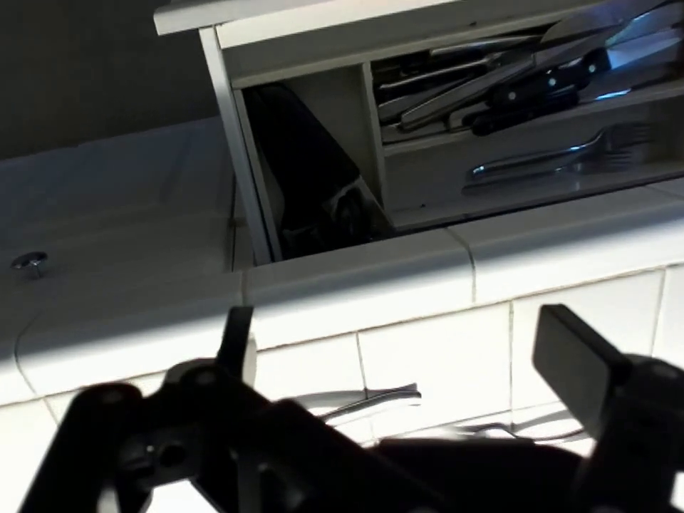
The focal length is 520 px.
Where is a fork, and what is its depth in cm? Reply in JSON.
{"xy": [608, 147], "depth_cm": 50.6}
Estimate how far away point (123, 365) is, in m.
0.360
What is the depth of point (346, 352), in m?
0.374
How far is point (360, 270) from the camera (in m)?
0.359
